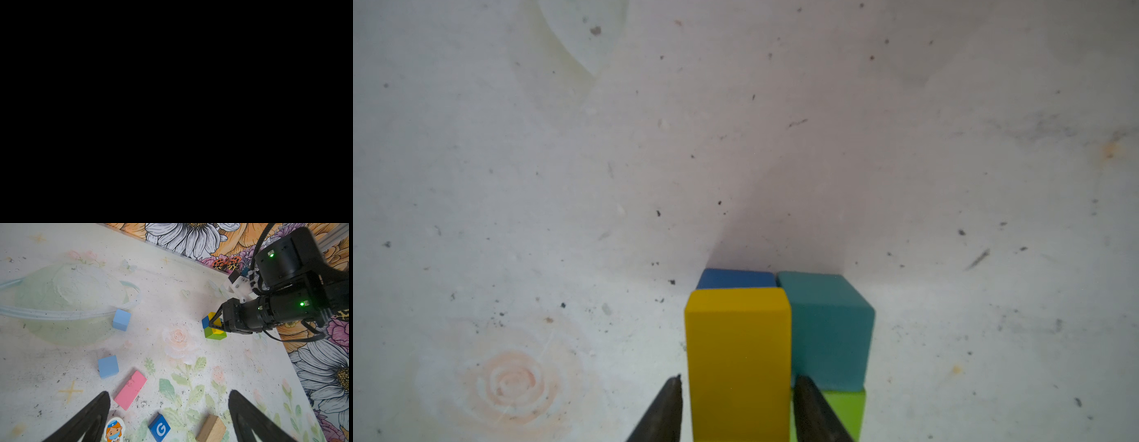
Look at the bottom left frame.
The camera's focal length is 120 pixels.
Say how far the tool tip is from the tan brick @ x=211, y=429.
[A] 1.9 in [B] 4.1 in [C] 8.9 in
[C] 8.9 in
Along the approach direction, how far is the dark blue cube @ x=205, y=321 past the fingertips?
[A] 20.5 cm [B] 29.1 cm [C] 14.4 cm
[B] 29.1 cm
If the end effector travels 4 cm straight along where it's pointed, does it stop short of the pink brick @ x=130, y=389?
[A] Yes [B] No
[A] Yes
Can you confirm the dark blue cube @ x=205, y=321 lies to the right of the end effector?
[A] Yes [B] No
[A] Yes
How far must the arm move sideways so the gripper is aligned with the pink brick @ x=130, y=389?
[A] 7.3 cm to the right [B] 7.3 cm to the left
[B] 7.3 cm to the left
